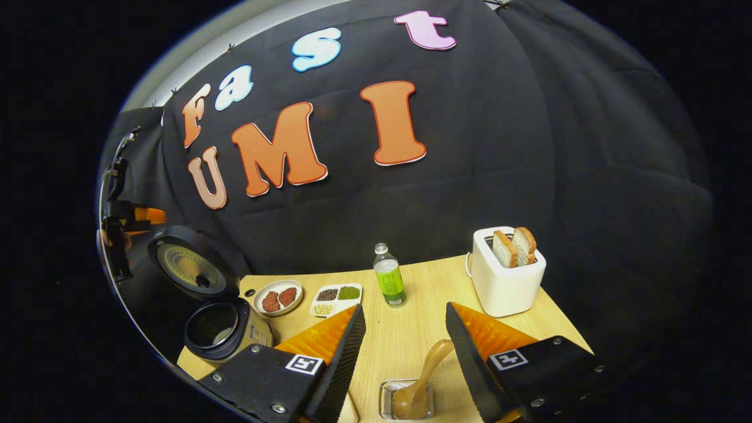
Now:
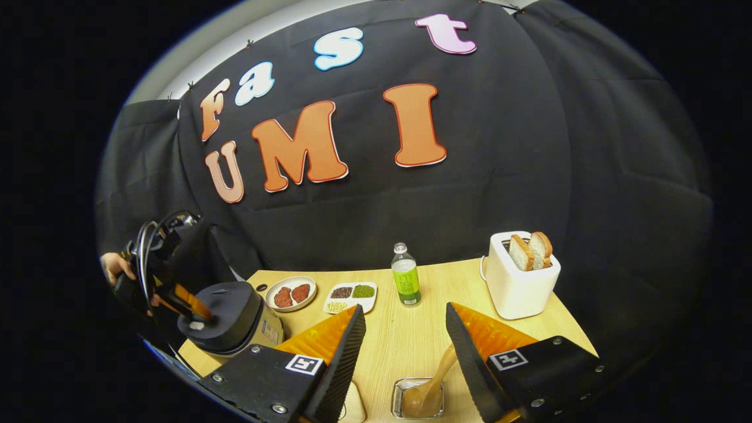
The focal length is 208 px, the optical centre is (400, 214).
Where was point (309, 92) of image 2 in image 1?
[287, 94]
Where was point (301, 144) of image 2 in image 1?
[280, 147]
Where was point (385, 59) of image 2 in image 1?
[362, 57]
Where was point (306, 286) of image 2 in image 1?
[292, 290]
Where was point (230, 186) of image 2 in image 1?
[213, 192]
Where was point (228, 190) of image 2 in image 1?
[211, 196]
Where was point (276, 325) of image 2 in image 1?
[264, 330]
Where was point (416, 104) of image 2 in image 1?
[394, 102]
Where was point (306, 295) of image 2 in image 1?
[292, 298]
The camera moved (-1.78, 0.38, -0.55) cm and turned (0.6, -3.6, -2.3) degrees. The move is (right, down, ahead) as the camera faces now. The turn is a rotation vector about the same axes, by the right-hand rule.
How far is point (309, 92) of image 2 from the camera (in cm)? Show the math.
Same point in image 1: (287, 94)
Lens distortion: too large to triangulate
Estimated depth ≈ 53.6 cm
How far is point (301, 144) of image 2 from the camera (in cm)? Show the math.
Same point in image 1: (280, 147)
Lens distortion: too large to triangulate
Estimated depth ≈ 60.6 cm
